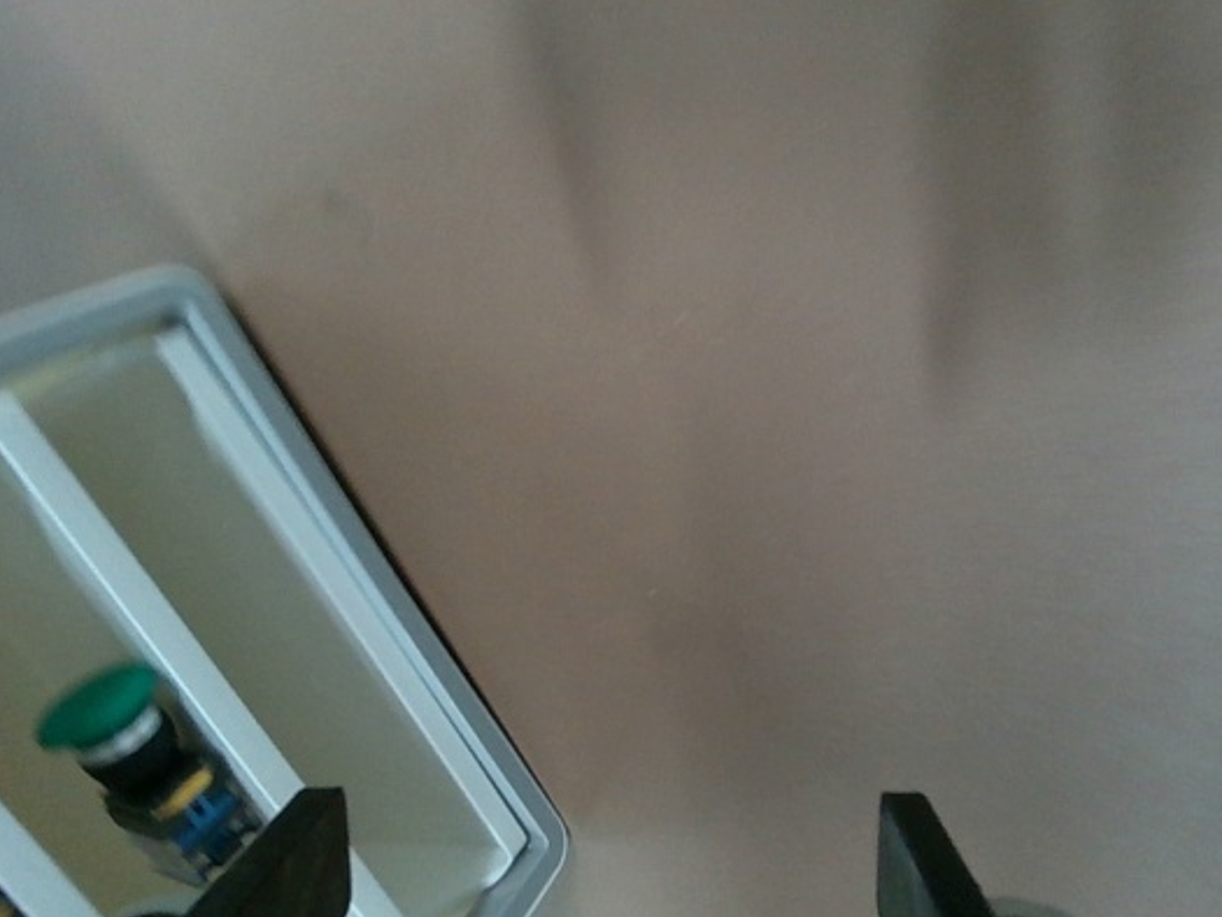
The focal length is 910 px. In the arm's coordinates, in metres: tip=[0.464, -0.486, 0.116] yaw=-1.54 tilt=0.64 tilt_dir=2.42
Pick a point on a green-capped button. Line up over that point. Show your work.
Green-capped button: pixel (117, 694)
Going straight down, the gripper lands at: (822, 524)
Gap right in the picture ~ -0.212 m
Gap up in the picture ~ -0.070 m
Picture right, in the arm's axes = (cos(yaw), sin(yaw)) = (cos(-1.54), sin(-1.54)) = (0.031, -1.000)
Picture up, in the arm's axes = (-sin(yaw), cos(yaw)) = (1.000, 0.031)
Move = gap right * picture right + gap up * picture up = -0.212 * (0.031, -1.000) + (-0.070) * (1.000, 0.031) = (-0.077, 0.210) m
Target = tip + move = (0.464, -0.486) + (-0.077, 0.210) = (0.387, -0.276) m
Length of the move = sqrt((-0.077)**2 + 0.210**2) = 0.224 m
Lined up already (within 0.02 m)? 0.224 >= 0.02, so no
